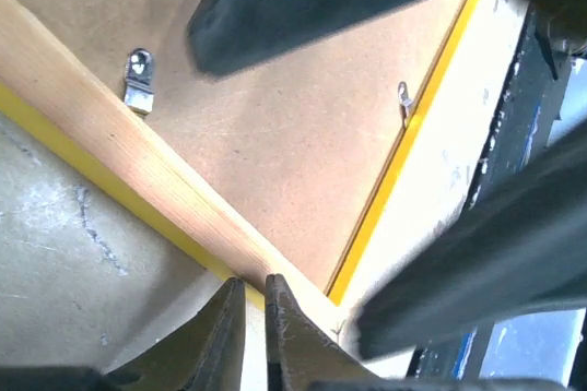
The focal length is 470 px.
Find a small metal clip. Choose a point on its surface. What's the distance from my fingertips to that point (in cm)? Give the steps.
Where the fingertips would meet: pixel (256, 286), depth: about 14.8 cm
Small metal clip: pixel (137, 95), depth: about 12.4 cm
Ahead = object depth - fingertip depth = 12.4 - 14.8 = -2.4 cm
Right of the fingertips: about -3.1 cm
Down from the fingertips: about -5.4 cm
Straight-line distance = sqrt(ahead^2 + right^2 + down^2) = sqrt((-2.4)^2 + (-3.1)^2 + (-5.4)^2) = 6.7 cm
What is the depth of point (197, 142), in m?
0.144
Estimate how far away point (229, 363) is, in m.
0.098
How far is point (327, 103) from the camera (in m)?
0.188
